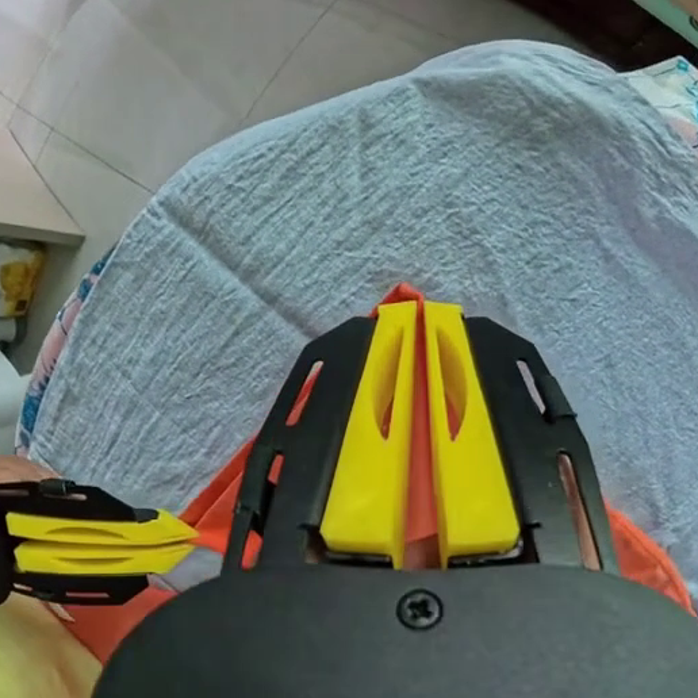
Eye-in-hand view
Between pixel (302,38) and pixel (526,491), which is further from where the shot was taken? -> pixel (302,38)
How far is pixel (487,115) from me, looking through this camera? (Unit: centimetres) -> about 17.5 cm
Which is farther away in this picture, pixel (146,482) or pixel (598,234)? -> pixel (146,482)
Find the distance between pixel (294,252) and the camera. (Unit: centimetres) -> about 20.4 cm
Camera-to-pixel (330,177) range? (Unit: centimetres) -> about 19.5 cm
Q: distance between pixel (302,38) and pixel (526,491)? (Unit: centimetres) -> about 116.0 cm
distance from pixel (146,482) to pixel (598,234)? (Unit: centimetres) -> about 33.0 cm
